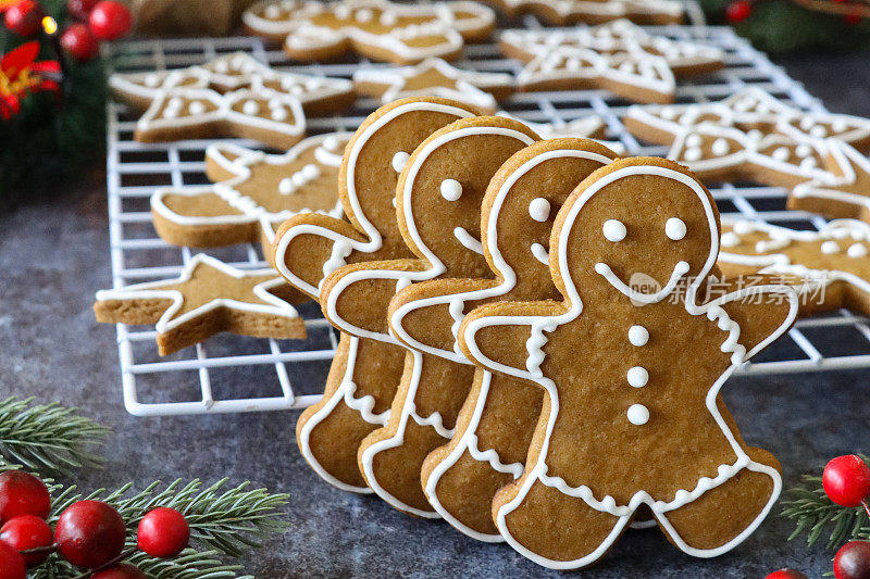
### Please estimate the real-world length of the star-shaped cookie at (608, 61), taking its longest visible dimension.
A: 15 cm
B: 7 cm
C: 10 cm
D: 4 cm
C

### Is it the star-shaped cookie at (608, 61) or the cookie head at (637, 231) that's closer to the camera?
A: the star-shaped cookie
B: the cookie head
B

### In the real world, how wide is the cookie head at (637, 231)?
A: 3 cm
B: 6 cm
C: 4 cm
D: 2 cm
C

